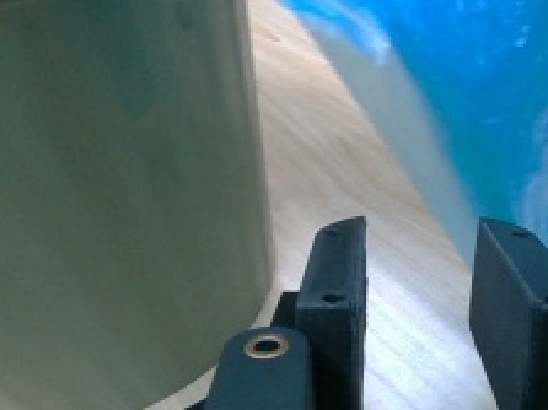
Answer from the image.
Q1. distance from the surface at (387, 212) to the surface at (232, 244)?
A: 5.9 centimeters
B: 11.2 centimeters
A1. B

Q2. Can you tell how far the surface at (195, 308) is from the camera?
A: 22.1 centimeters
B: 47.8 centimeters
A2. A

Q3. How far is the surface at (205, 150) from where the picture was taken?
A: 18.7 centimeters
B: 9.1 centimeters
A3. A

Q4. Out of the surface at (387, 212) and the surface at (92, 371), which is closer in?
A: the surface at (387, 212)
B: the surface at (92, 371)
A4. B

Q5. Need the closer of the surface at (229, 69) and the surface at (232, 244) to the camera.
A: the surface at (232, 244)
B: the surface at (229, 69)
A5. B

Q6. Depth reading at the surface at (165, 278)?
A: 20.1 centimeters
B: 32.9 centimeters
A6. A

